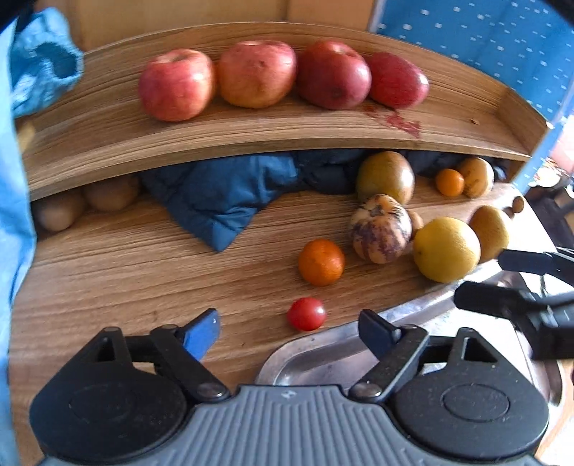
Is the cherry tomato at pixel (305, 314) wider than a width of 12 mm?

Yes.

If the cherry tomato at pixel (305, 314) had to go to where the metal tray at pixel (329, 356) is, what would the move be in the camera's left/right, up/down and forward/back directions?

Right 16 mm, down 28 mm and back 3 mm.

